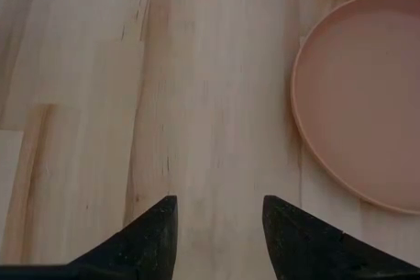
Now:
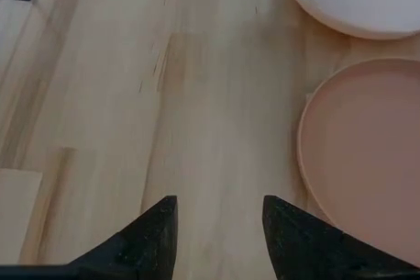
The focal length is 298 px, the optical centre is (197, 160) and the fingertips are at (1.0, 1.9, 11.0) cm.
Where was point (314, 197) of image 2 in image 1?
[312, 148]
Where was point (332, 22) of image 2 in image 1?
out of view
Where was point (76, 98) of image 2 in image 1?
[53, 50]
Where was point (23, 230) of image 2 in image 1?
[8, 191]
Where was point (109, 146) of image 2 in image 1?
[93, 100]
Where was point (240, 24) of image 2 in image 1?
out of view
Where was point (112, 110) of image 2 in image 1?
[93, 62]
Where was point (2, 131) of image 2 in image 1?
out of view
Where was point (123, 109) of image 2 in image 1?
[105, 61]
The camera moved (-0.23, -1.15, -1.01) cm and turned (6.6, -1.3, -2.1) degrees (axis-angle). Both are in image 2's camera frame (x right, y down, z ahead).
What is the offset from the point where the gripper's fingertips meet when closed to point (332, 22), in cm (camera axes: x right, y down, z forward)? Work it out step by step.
In image 1: out of view, so can't triangulate
Depth ≈ 29.1 cm
Right of the camera ≈ 13.3 cm
Down from the camera ≈ -13.6 cm
From the fingertips = (right, down, depth) - fingertips = (13.3, -13.6, 29.1) - (1.0, 1.9, 11.0) = (12.3, -15.5, 18.1) cm
Between the fingers? no
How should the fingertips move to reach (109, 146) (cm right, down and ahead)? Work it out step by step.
In image 1: (93, 100)
Lens distortion: small
With the camera's turn undone = (93, 100) rotated by (-6.6, 1.3, 2.1) degrees = (104, 132)
Shift in y = 132 - 146 = -14 px
Pixels from centre = 132 - 160 = -28 px
Depth = (focal length · move down - pixels from centre · move ahead) / shift = (298 · (-1.15) - (-28) · (-1.01)) / (-14) = (-342.7 - 28.28) / (-14) = -370.98 / (-14) = 26.5 cm
Right of the camera = (x - centre x) · depth / focal length = (109 - 197) · 26.5 / 298 = -7.8 cm
Down from the camera = (y - centre y) · depth / focal length = (146 - 160) · 26.5 / 298 = -1.2 cm
From the fingertips = (right, down, depth) - fingertips = (-7.8, -1.2, 26.5) - (1.0, 1.9, 11.0) = (-8.8, -3.1, 15.5) cm
Between the fingers? no
